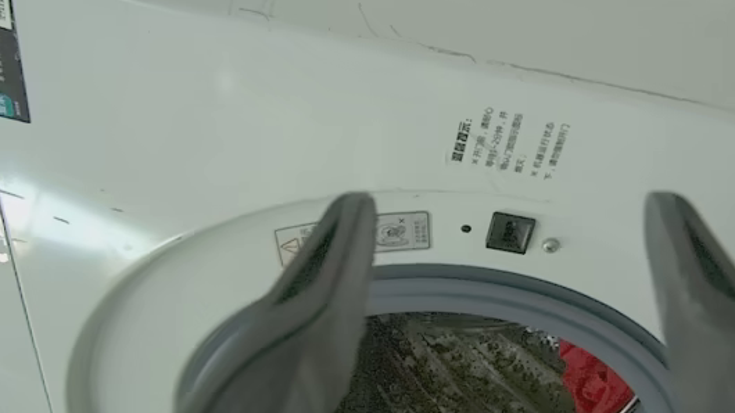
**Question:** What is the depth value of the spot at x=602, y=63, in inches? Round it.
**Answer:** Its depth is about 11 in.

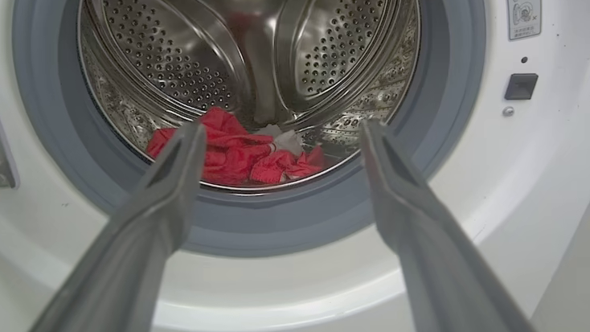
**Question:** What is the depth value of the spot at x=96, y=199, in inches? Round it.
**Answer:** Its depth is about 13 in.

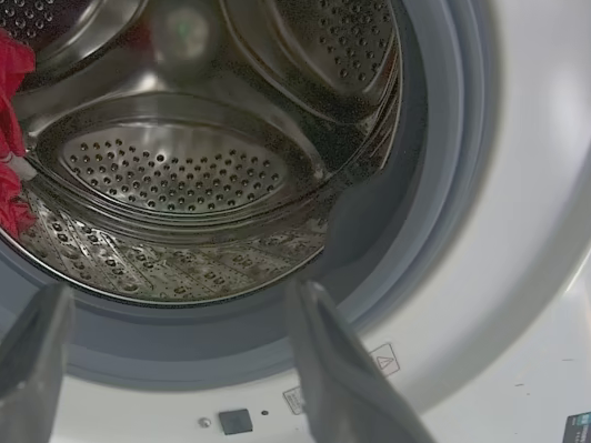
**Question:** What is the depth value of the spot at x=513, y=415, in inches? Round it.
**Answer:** Its depth is about 15 in.

